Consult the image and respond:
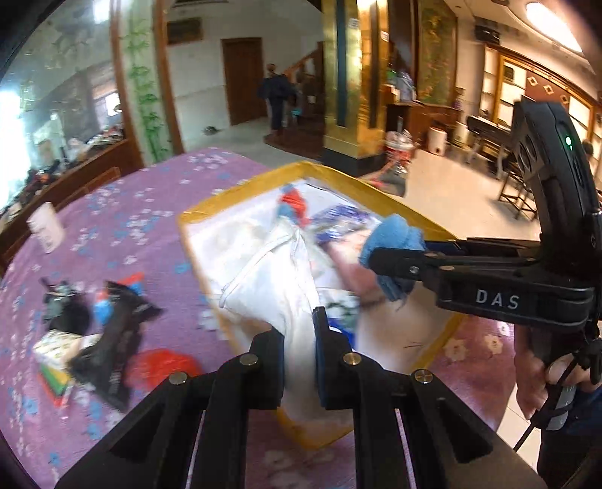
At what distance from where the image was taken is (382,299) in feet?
0.69

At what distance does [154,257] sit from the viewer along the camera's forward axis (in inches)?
11.34

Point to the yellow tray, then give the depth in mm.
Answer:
[241,195], 334 mm

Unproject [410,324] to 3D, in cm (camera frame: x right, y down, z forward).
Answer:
(10.1, 6.5, 18.9)

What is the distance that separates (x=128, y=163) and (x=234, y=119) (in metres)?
4.06

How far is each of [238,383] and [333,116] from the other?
7.500 ft

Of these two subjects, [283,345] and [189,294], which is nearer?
[283,345]

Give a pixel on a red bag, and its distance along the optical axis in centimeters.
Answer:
(161, 366), 14.4 centimeters

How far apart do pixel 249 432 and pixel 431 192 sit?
235.3 cm

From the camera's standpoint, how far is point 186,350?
0.19 metres

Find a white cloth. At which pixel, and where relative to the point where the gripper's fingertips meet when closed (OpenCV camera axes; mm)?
(271, 278), offset (-15, -21, -7)

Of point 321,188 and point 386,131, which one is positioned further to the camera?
point 386,131

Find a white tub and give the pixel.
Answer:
(47,227)

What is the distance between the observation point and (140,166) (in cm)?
95.7

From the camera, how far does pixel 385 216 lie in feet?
0.94

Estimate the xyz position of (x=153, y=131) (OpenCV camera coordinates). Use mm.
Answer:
(-849, -705, 1007)

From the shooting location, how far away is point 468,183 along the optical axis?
7.085 feet

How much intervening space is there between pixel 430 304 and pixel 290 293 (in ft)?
0.53

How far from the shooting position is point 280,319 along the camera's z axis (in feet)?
0.35

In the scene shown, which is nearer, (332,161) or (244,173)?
(244,173)

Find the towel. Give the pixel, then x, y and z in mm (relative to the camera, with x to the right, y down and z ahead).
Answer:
(391, 236), at (63, -12, 152)

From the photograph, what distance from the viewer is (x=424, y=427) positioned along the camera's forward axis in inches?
1.77
